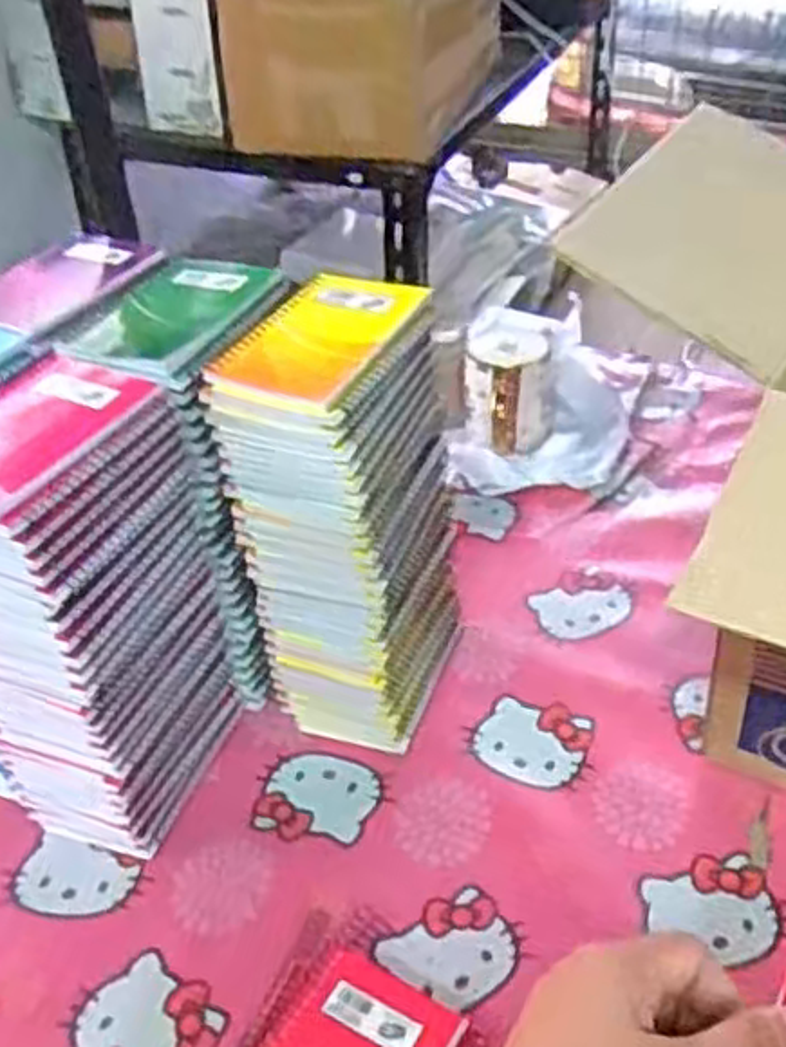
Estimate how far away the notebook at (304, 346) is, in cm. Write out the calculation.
Opposite edges: (205, 378), (430, 293)
Physical span ≈ 14.3 cm
Span in the image = √((430 − 205)² + (378 − 293)²) = 241 px
Focal length ≈ 1110 px
Distance = focal length × physical span / span in the image = 1110 × 14.3 / 241 = 65.9 cm
